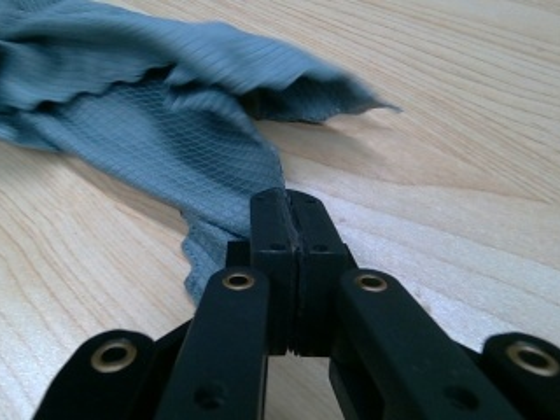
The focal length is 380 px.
From the camera's viewpoint, the farther of the spot at pixel (51, 30) and the spot at pixel (293, 314) is the spot at pixel (51, 30).
From the camera's viewpoint, the farther of the spot at pixel (464, 270) and the spot at pixel (384, 118) is the spot at pixel (384, 118).
From the camera's viewpoint, the farther of the spot at pixel (361, 60) and the spot at pixel (504, 322) is the spot at pixel (361, 60).
Along the camera's viewing axis, the spot at pixel (293, 39) is 17.2 centimetres out.
The real-world distance between the spot at pixel (51, 30) and the spot at pixel (384, 118) is approximately 12.7 centimetres.
